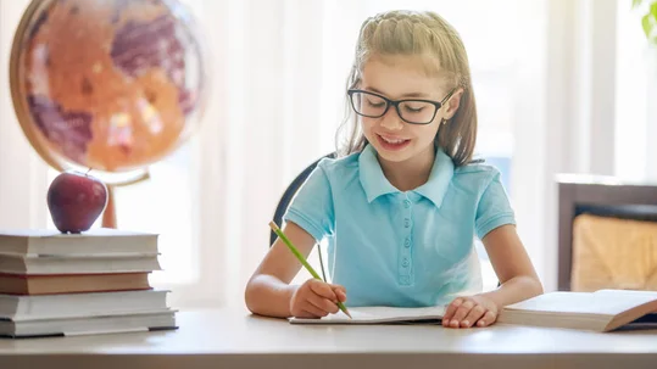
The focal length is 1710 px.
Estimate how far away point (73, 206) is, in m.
2.17
